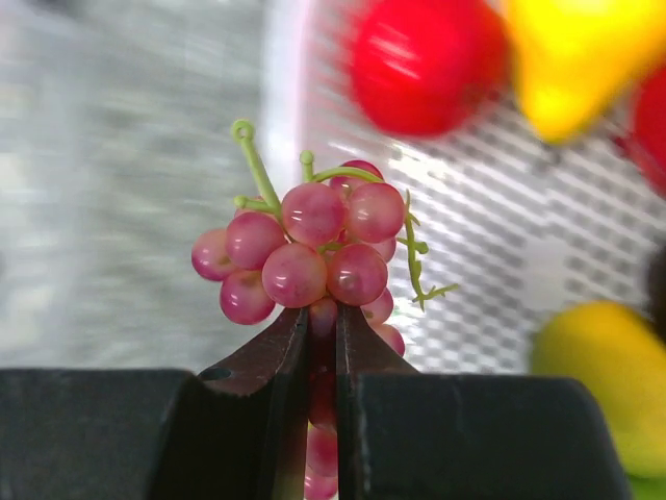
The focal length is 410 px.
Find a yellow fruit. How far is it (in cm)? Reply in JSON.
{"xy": [599, 344], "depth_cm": 16.6}
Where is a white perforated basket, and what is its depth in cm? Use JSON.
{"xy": [533, 240], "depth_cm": 22.6}
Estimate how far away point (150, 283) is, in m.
0.358
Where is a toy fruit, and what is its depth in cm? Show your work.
Position in the image: (429, 57)
Edges: (351, 68), (507, 68)
Apparent size = 507 - 351 = 156 px
Actual size ≈ 7.2 cm
Depth = focal length * actual size / apparent size = 410 * 7.2 / 156 = 18.9 cm
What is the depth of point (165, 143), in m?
0.338
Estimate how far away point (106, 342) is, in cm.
38.8
